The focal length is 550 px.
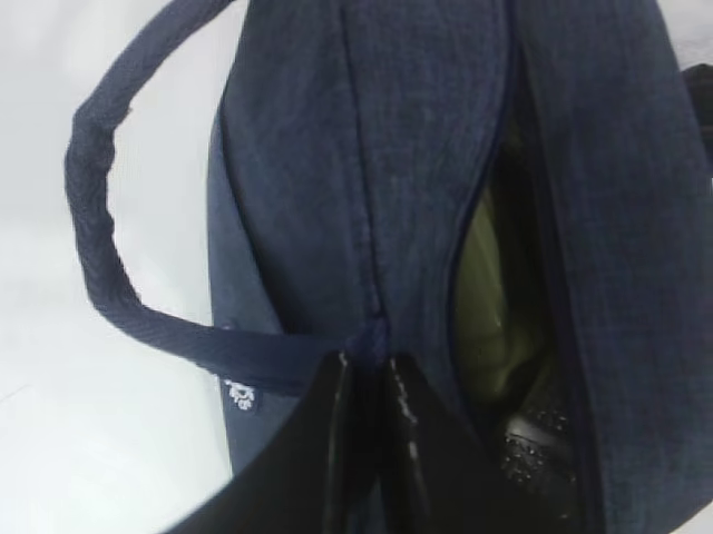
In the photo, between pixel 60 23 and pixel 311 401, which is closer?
pixel 311 401

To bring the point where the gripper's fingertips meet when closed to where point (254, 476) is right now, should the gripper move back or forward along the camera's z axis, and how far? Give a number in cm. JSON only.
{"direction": "back", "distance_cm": 4.8}

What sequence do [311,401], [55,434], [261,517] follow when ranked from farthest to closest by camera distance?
[55,434] > [311,401] > [261,517]

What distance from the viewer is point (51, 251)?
259 millimetres

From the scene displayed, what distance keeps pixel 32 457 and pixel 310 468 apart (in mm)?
212

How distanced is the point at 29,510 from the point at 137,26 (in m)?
0.243

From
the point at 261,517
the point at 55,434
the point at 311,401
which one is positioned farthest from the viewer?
the point at 55,434

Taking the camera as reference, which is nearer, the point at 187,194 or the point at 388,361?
the point at 388,361

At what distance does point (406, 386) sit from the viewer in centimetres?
9.8

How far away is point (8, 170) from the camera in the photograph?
26.7cm

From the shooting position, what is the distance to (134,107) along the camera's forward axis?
29.0 centimetres

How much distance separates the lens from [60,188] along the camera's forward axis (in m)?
0.269

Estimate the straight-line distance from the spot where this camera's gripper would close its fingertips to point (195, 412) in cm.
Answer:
15.5

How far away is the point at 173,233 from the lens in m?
0.274

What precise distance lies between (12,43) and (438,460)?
31.5cm

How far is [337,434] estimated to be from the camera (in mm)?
83

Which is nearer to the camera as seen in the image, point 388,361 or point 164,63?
point 388,361

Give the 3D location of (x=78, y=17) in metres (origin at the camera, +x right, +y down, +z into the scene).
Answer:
(-0.151, -0.126, 0.300)

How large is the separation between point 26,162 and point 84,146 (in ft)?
0.089

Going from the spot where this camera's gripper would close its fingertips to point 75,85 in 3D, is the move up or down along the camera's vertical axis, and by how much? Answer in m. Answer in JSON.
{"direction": "up", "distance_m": 0.121}

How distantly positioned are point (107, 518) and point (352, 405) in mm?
191

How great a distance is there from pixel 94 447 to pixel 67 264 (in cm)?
8.4

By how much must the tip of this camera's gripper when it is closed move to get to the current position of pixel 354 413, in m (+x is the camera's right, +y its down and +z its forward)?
(-0.003, -0.007, -0.025)

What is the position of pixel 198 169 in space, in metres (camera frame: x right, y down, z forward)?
(-0.082, -0.041, 0.286)

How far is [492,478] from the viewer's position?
72mm

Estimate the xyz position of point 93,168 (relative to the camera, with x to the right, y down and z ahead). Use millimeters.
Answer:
(-132, -40, 276)

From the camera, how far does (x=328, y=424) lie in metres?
0.085
